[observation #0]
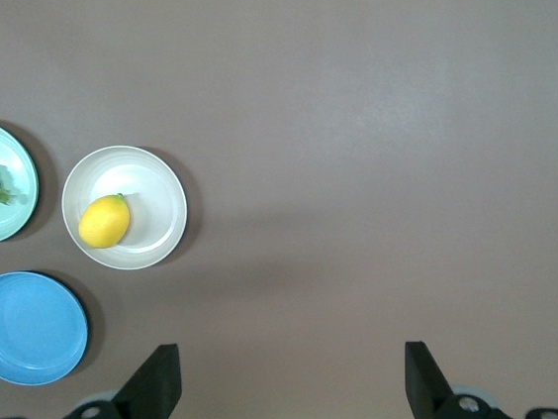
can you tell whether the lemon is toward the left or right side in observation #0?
left
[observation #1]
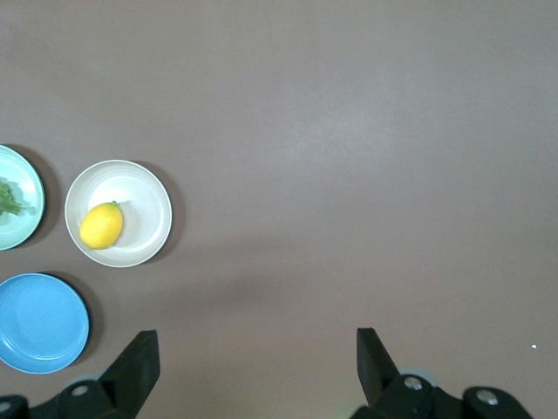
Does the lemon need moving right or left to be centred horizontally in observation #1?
right
